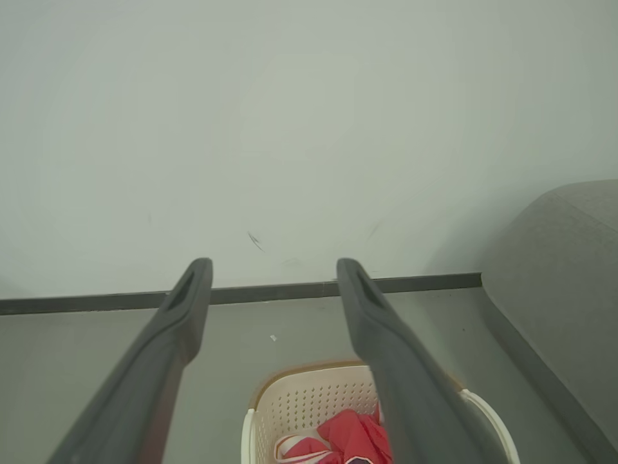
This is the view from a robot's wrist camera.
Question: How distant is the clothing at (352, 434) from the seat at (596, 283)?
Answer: 0.374m

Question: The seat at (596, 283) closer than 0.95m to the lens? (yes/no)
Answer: yes

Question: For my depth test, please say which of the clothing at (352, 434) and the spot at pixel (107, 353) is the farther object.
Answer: the spot at pixel (107, 353)

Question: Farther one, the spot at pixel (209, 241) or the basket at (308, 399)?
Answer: the spot at pixel (209, 241)

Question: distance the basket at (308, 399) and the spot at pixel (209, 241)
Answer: 0.340m

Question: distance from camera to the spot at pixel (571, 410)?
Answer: 0.469m

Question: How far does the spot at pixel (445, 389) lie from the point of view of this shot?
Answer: 0.066m

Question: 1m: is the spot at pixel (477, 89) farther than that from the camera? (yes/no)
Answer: no

